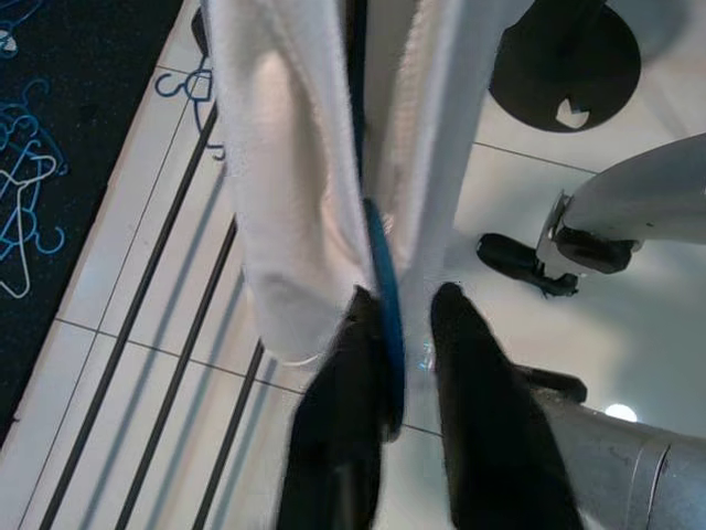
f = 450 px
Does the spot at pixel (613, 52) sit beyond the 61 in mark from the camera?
no
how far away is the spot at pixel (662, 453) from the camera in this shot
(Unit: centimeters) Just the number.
29.2
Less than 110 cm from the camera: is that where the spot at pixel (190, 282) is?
yes
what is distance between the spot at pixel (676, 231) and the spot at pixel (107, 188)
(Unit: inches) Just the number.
36.6
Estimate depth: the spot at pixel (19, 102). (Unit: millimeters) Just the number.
902
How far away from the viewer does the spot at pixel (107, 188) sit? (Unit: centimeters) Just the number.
87.9
